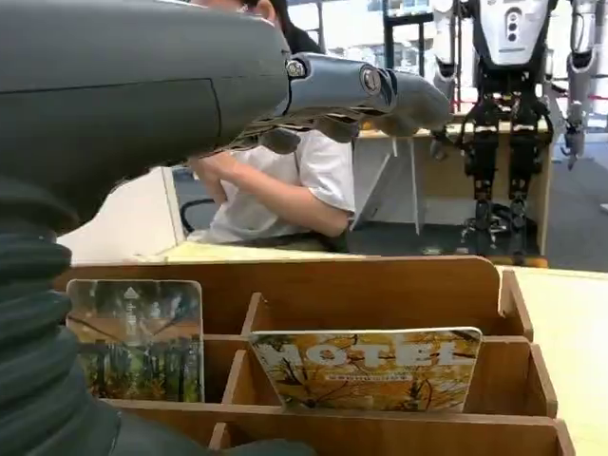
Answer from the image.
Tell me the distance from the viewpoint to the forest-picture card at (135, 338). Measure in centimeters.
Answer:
Approximately 14.4 cm.
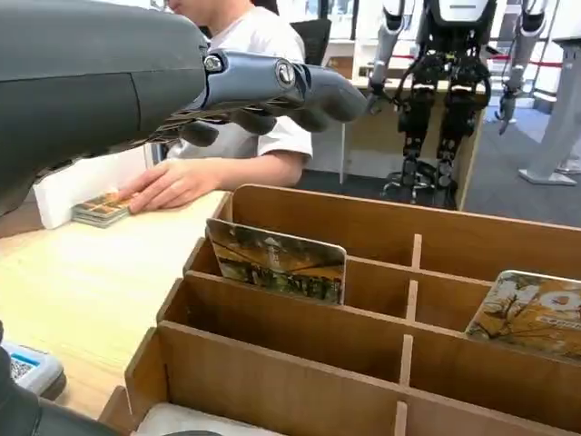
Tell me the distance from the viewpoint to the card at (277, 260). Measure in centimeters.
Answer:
Approximately 14.1 cm.
